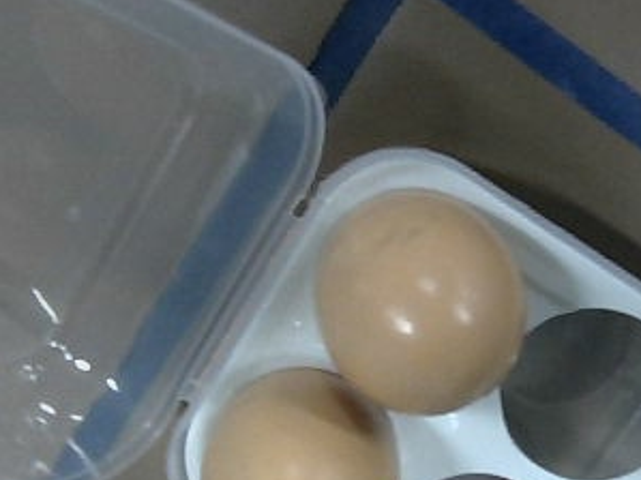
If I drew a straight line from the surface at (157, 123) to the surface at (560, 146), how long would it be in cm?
9.3

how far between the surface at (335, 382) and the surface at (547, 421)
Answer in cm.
5.6

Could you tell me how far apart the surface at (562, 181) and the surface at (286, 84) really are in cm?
6.8

